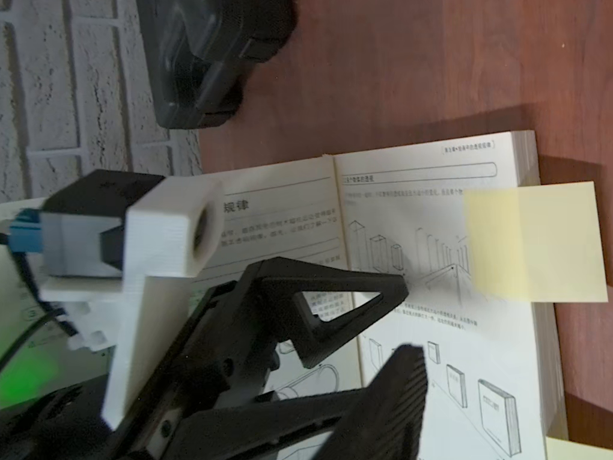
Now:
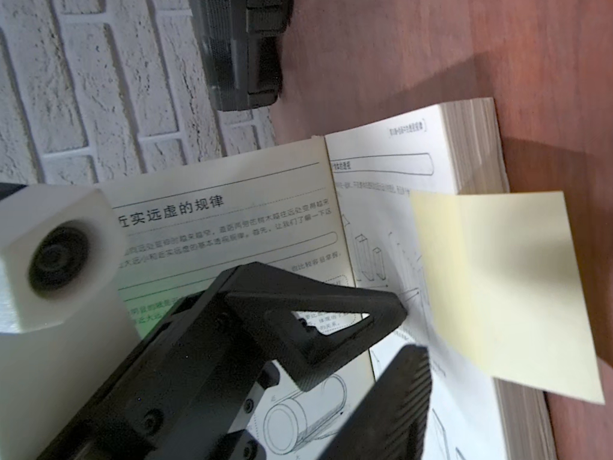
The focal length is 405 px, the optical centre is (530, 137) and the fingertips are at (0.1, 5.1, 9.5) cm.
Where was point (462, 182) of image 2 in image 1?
[520, 179]
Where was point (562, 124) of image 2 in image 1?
[586, 147]
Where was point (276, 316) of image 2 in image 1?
[300, 298]
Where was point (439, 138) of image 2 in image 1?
[507, 152]
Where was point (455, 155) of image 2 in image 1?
[517, 163]
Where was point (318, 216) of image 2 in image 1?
[326, 222]
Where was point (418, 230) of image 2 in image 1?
[468, 217]
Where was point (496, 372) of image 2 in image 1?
[534, 299]
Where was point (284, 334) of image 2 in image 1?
[303, 314]
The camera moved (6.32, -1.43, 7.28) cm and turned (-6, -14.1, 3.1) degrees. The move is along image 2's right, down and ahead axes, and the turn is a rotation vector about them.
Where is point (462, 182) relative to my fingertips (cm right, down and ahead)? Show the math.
Match in image 1: (520, 179)
Lens distortion: small
Without the rotation = (520, 179) rotated by (6, 14.1, -3.1) degrees = (622, 135)
Shift in x = 622 - 462 = 160 px
Pixels from centre = 622 - 530 = 92 px
Depth = (focal length * move right - pixels from centre * move ahead) / shift = (405 * 6.32 - 92 * 7.28) / 160 = (2559.6 - 669.76) / 160 = 1889.84 / 160 = 11.8 cm
Right of the camera = (x - centre x) * depth / focal length = (462 - 530) * 11.8 / 405 = -2.0 cm
Down from the camera = (y - centre y) * depth / focal length = (182 - 137) * 11.8 / 405 = 1.3 cm
Offset = (right, down, depth) - fingertips = (-2.0, 1.3, 11.8) - (0.1, 5.1, 9.5) = (-2.1, -3.8, 2.3) cm
If I closed now, would that point be between the fingertips? no
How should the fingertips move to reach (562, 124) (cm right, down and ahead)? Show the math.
Match in image 1: (586, 147)
Lens distortion: small
Without the rotation = (586, 147) rotated by (6, 14.1, -3.1) degrees = (693, 97)
Shift in x = 693 - 562 = 131 px
Pixels from centre = 693 - 530 = 163 px
Depth = (focal length * move right - pixels from centre * move ahead) / shift = (405 * 6.32 - 163 * 7.28) / 131 = (2559.6 - 1186.64) / 131 = 1372.96 / 131 = 10.5 cm
Right of the camera = (x - centre x) * depth / focal length = (562 - 530) * 10.5 / 405 = 0.8 cm
Down from the camera = (y - centre y) * depth / focal length = (124 - 137) * 10.5 / 405 = -0.3 cm
Offset = (right, down, depth) - fingertips = (0.8, -0.3, 10.5) - (0.1, 5.1, 9.5) = (0.7, -5.4, 1.0) cm
If I closed now, would that point be between the fingertips? no
